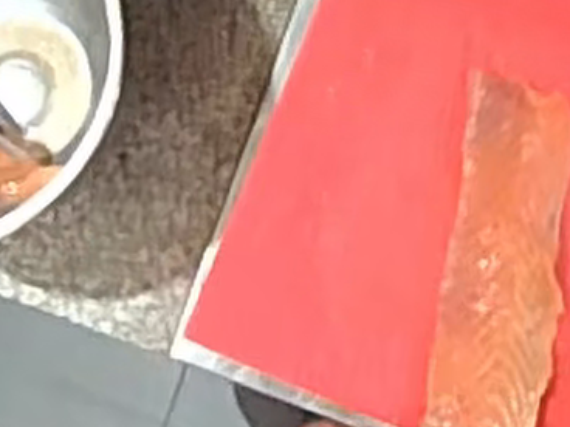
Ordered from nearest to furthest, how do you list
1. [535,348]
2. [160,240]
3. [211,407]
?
[535,348], [160,240], [211,407]

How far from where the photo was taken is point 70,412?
1.74 m

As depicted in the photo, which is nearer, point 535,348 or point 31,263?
point 535,348

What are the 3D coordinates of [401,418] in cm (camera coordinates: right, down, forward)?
(6.5, 11.4, 68.2)

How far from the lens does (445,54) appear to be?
699 mm

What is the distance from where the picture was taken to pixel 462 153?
691mm

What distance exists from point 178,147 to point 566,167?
0.777 ft

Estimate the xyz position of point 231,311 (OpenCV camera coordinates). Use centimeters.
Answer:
(-3.0, 5.7, 71.9)

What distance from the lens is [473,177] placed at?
27.07 inches

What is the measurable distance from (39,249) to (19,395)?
1.05 m

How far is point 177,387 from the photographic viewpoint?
1.69m

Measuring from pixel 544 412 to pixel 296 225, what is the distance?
6.91 inches

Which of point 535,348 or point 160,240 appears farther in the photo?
point 160,240

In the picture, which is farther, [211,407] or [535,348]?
[211,407]

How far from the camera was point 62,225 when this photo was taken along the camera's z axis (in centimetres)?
77.6

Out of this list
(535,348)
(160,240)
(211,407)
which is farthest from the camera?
(211,407)

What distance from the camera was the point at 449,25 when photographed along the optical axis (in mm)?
700

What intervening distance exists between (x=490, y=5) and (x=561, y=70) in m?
0.06

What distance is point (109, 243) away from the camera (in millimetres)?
770

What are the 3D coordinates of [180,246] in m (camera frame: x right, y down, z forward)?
(-0.063, 0.020, 0.758)

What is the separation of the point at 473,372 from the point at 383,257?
0.269 ft

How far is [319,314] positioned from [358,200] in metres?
0.07

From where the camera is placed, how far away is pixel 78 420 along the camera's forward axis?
5.691 feet
